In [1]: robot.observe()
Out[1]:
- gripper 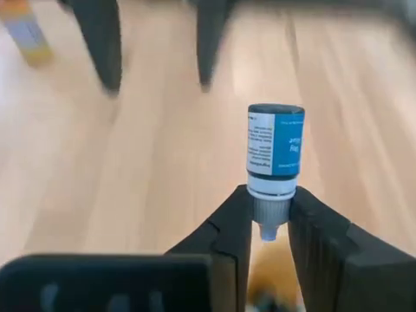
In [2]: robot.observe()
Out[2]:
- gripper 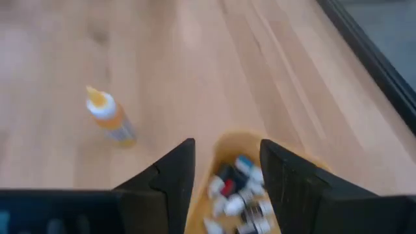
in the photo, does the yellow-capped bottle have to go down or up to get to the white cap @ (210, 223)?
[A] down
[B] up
[A]
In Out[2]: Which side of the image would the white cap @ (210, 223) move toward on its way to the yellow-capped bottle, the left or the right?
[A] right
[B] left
[B]
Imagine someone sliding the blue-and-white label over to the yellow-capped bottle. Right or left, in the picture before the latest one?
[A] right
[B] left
[B]
